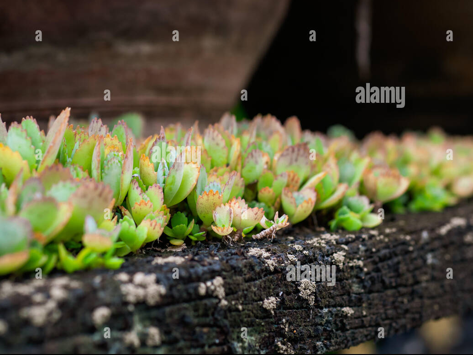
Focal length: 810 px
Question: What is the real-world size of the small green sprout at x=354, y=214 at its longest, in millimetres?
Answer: 32 millimetres

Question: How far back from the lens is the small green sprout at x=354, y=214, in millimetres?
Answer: 526 millimetres

